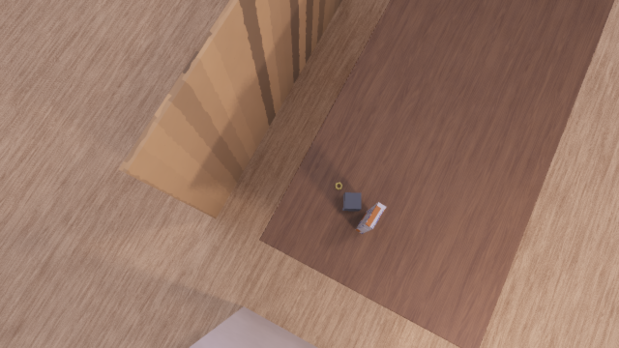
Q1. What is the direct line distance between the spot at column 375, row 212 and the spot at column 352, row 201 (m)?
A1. Approximately 0.143 m.

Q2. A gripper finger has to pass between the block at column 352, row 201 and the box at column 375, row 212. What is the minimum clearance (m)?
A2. Approximately 0.019 m.

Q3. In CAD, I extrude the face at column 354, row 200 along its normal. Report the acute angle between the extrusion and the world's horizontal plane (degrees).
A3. Approximately 90°.

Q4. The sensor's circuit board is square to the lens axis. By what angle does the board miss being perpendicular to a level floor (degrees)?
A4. Approximately 77°.

